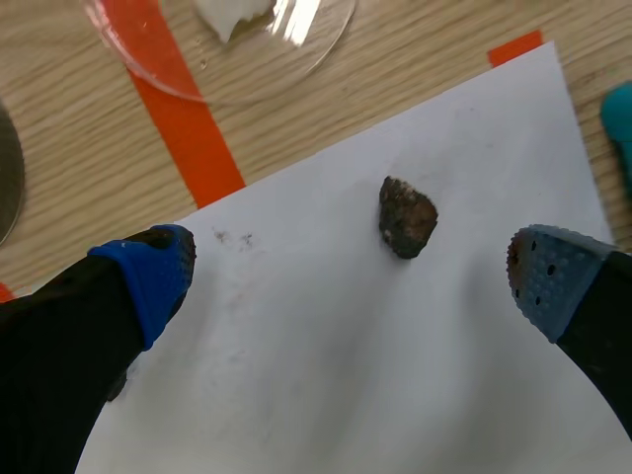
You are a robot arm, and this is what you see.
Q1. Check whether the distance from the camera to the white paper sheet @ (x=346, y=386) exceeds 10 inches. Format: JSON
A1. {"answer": false}

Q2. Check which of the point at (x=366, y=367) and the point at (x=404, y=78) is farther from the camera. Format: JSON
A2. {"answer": "point at (x=366, y=367)"}

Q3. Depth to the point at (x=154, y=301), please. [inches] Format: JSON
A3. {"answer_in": 3.7}

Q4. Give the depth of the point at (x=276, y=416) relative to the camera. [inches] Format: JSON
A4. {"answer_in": 6.3}

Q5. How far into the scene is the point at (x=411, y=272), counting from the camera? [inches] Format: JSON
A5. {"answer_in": 5.9}

